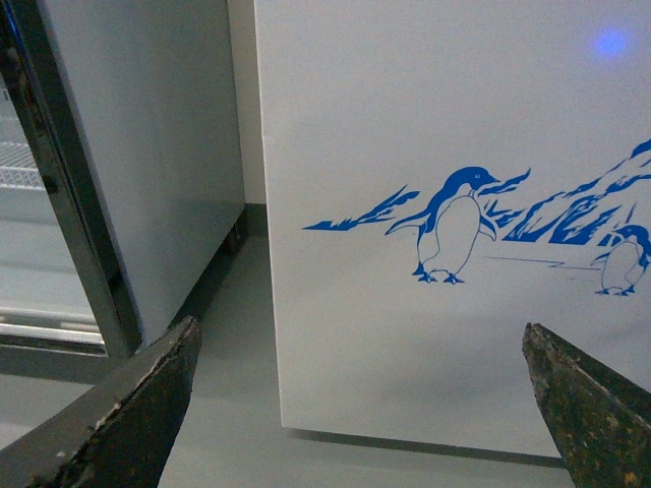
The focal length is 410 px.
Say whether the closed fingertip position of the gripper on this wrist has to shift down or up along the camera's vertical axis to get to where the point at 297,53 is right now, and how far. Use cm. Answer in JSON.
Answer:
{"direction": "up", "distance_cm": 17.5}

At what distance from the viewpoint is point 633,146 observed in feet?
1.03

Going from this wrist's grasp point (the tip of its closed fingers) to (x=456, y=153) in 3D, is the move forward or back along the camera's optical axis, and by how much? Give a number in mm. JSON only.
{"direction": "forward", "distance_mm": 234}

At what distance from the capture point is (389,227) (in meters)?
0.38

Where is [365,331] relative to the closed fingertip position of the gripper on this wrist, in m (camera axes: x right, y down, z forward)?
(0.036, 0.069, 0.346)

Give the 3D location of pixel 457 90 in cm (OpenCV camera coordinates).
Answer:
(10.2, -12.3, 31.2)

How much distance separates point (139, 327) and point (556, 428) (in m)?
0.62

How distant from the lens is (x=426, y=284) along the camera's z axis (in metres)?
0.40

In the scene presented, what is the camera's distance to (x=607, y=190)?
0.33m

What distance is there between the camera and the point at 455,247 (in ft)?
1.24

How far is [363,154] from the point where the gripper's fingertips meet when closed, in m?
0.27

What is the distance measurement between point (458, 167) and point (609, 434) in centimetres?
29.4

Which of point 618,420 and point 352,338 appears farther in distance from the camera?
point 352,338

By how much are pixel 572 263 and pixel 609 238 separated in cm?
3.7

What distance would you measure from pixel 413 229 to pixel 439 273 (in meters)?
0.06

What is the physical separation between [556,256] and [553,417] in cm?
32.5

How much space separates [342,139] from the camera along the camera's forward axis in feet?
1.13

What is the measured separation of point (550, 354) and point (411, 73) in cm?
27.4

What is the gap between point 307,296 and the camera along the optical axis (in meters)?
0.43

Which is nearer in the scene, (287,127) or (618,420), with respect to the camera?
(618,420)

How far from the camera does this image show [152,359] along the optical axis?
0.08 m

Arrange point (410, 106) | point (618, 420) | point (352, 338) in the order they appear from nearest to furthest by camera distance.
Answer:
point (618, 420) → point (410, 106) → point (352, 338)

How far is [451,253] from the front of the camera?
0.38 m

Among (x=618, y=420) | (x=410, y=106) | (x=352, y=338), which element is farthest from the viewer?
(x=352, y=338)

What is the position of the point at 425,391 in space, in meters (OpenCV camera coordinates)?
(0.121, 0.170, 0.484)

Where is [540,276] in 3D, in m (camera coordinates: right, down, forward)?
(0.203, 0.025, 0.380)
